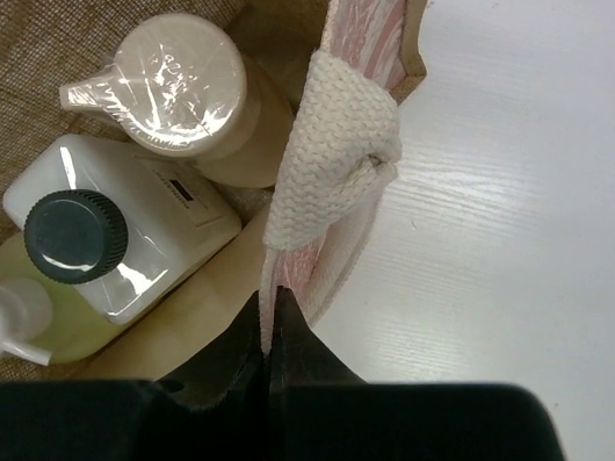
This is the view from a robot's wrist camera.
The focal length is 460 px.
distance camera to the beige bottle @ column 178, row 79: 148 mm
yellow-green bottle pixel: column 22, row 307
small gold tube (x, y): not in the image
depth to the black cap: 164 mm
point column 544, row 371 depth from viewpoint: 345 mm
